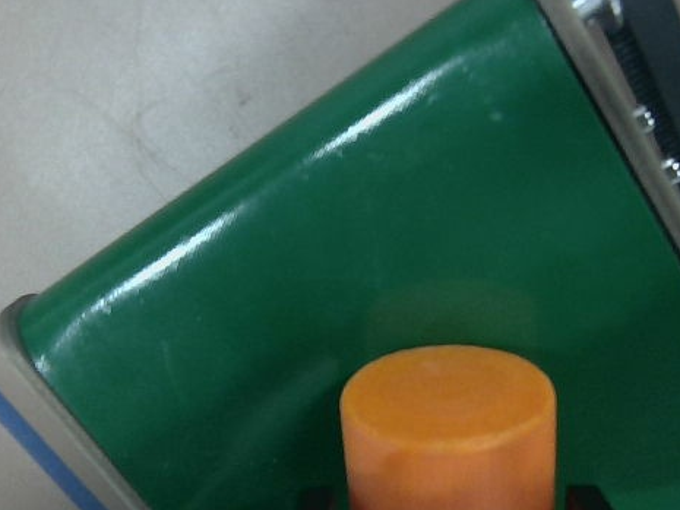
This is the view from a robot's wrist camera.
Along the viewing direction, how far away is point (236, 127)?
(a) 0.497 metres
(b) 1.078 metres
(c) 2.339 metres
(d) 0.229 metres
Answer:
d
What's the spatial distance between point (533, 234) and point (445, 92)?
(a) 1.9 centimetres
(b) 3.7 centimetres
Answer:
b
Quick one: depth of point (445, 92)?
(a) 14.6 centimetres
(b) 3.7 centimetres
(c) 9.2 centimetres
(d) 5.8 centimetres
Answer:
a
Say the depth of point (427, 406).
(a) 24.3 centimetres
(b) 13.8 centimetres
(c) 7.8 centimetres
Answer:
b
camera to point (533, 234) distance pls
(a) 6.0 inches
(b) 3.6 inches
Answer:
a
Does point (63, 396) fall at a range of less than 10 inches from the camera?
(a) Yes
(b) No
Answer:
a
